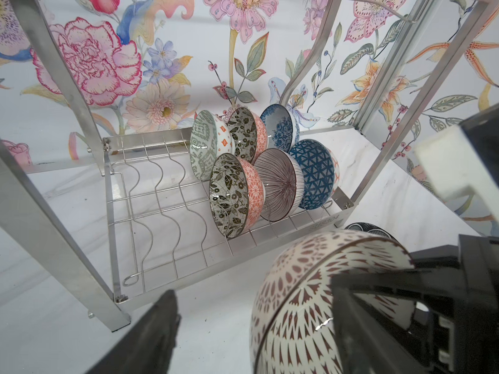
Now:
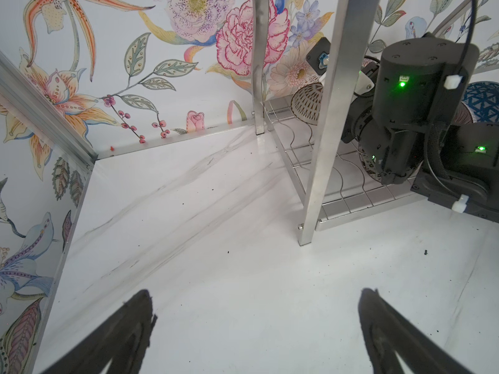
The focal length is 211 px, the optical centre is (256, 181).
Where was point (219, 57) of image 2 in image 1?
[41, 78]
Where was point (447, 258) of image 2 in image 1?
hidden
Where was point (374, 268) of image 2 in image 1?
[204, 348]
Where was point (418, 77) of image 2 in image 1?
moved
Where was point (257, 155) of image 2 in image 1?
[94, 202]
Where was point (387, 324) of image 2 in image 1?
on the gripper
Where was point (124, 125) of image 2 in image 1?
out of view
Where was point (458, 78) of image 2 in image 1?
moved
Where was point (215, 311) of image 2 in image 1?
out of view
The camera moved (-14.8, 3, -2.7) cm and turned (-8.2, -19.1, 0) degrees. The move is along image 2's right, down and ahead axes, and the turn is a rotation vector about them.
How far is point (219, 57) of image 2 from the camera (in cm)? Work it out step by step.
Match in image 1: (41, 78)
Lens distortion: small, but non-square pixels can throw off triangulation
Depth ≈ 44.6 cm
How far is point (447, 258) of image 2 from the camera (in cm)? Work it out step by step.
Match in image 1: hidden, so can't triangulate
Depth ≈ 31.4 cm
